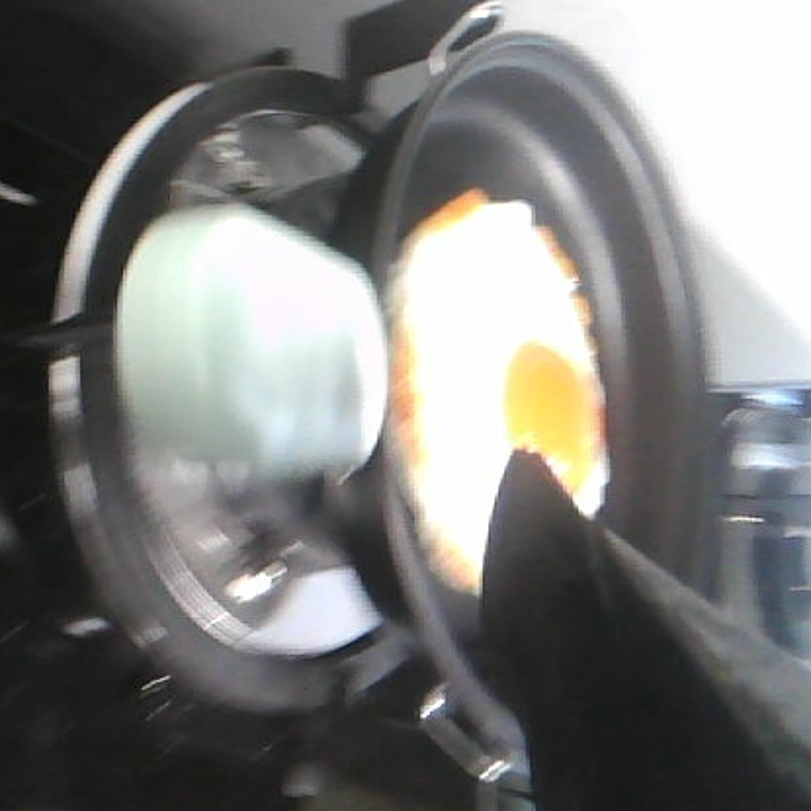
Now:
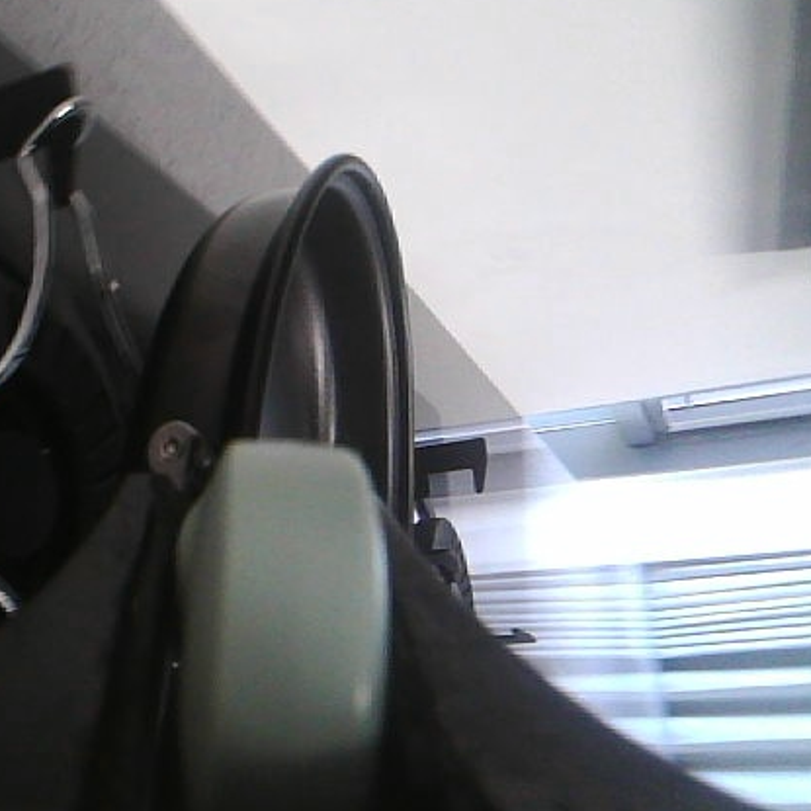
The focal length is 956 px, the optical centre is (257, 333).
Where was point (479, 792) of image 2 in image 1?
on the gripper
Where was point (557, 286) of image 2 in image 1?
out of view
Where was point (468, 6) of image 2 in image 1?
out of view
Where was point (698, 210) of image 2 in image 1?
out of view
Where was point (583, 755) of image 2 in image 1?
on the gripper
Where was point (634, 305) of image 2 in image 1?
out of view
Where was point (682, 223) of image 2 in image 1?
out of view
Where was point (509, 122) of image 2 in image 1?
out of view
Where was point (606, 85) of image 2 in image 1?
out of view
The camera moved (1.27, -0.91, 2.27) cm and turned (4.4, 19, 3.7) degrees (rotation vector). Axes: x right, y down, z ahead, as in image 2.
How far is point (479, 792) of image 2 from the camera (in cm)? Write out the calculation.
In image 1: it moves with the camera, so can't triangulate
Depth ≈ 6.3 cm
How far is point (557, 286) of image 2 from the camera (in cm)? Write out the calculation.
In image 1: out of view, so can't triangulate
Depth ≈ 82.7 cm
